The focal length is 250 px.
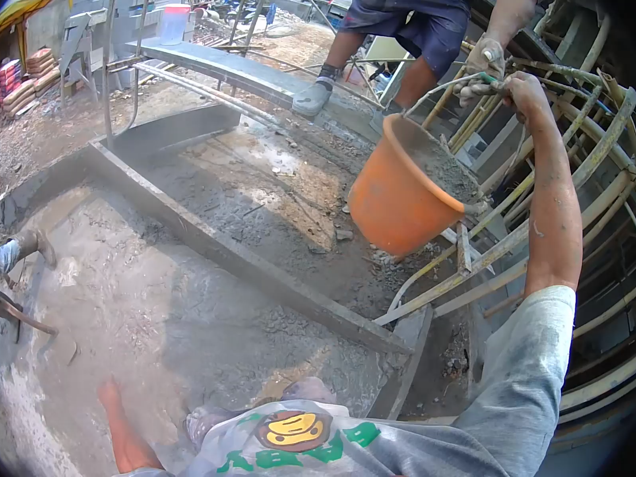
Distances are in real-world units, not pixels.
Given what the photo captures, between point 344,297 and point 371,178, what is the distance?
1230 millimetres

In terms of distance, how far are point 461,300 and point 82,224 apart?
2.183 m

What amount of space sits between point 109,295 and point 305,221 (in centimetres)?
132.4

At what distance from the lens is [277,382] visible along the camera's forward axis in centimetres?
99.3

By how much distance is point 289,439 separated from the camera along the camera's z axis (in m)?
0.226

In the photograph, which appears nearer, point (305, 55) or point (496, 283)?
point (496, 283)

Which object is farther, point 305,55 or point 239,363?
point 305,55

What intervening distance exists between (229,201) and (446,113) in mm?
2065

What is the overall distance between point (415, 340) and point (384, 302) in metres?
0.467

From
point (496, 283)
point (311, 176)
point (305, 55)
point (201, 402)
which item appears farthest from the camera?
point (305, 55)

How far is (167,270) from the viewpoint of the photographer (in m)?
1.086

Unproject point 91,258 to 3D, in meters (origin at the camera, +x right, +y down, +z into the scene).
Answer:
(-1.199, 0.110, 0.887)

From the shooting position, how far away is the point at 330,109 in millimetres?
825

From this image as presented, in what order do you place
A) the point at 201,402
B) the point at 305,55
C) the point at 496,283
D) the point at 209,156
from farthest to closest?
the point at 305,55 → the point at 209,156 → the point at 496,283 → the point at 201,402

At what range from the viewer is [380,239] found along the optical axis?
0.444m

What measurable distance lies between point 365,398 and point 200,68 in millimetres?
1699

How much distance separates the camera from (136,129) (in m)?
1.096

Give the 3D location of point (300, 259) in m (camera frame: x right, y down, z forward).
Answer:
(-0.105, 0.127, 1.513)

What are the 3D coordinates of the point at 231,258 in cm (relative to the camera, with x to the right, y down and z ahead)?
(-39.4, 9.1, 107.4)

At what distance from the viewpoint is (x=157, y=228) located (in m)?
1.168

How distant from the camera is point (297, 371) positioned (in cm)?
105.6

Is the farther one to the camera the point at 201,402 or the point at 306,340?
the point at 306,340

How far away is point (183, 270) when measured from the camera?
1.125 metres
